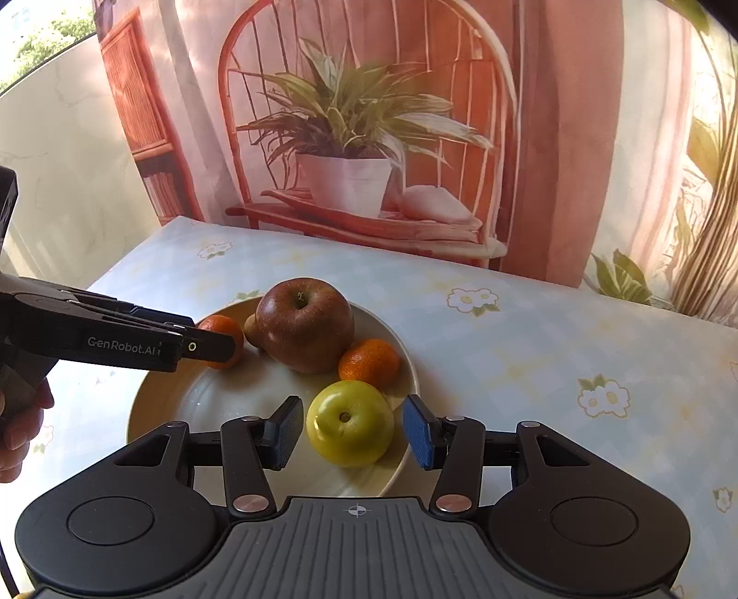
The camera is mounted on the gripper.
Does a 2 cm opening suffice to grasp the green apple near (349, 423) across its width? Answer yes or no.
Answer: no
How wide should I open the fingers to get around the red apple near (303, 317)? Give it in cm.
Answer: 6.4
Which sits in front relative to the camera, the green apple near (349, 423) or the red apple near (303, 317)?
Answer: green apple
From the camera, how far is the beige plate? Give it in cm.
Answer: 23.3
